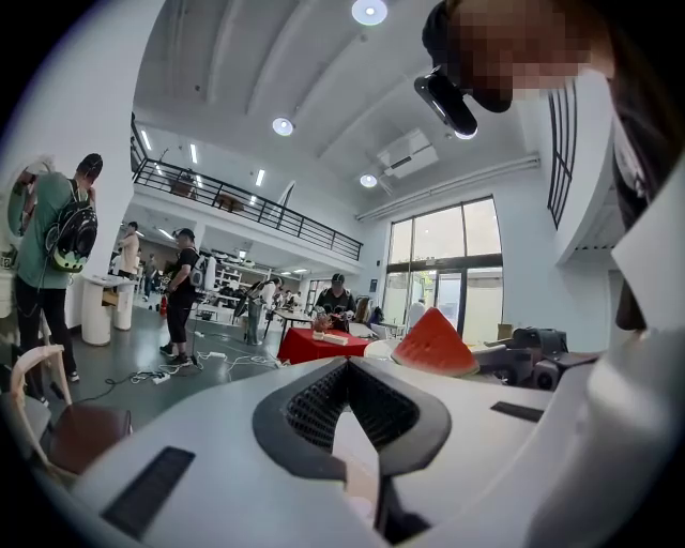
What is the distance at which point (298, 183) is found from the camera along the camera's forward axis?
5.306 m

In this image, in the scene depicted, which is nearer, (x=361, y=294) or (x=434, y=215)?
(x=434, y=215)

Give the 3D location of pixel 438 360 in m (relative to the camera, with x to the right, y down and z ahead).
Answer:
(0.083, 0.074, 0.123)

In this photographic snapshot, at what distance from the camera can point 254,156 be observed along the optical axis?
4356 millimetres

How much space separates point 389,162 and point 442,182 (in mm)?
1679

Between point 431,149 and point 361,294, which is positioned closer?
point 431,149

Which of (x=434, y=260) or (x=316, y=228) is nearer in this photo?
(x=434, y=260)

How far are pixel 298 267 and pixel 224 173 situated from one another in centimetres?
510.4

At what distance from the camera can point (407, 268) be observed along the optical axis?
199.24 inches

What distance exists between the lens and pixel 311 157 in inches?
207.74

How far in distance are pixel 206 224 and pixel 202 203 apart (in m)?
0.550

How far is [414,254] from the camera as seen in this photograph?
498.9 centimetres

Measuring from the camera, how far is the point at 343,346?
141.7 centimetres

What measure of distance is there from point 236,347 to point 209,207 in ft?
11.618

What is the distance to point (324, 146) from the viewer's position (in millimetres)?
4710

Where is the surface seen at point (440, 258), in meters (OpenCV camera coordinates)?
(2.764, -0.544, 4.271)

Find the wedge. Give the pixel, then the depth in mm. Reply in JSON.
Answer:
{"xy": [434, 345], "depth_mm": 132}

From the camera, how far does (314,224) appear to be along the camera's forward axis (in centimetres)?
553.1
